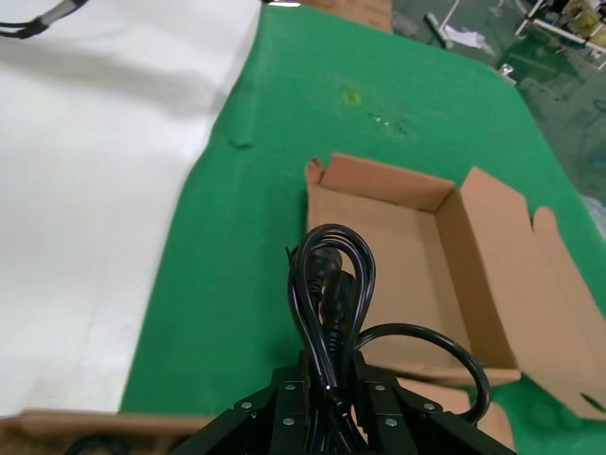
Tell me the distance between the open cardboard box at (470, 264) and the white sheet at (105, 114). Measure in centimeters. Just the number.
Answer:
48.1
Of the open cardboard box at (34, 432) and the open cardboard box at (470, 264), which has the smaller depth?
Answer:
open cardboard box at (34, 432)
